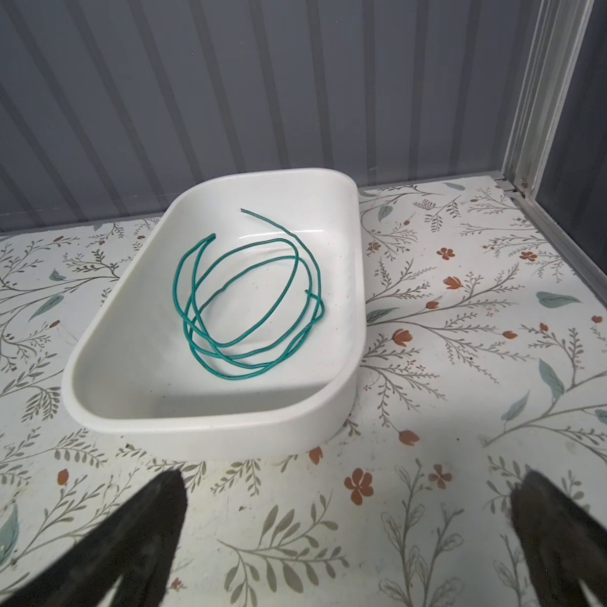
### How far apart sideways are the gripper tips and the white tray @ (x=219, y=420), and in what direction (cm)? Round it. Use signs: + is left.
6

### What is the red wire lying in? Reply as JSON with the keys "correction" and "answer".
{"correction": "The wire is green, not red.", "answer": "a white plastic tray"}

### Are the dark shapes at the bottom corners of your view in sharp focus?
No, the dark shapes at the bottom corners look blurry.

### Forward distance along the approach axis, fingertips to the white tray @ (x=219, y=420) (cm)? Round it.
5

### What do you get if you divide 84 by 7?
Dividing 84 by 7 gives 12.

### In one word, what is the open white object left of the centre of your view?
Tray

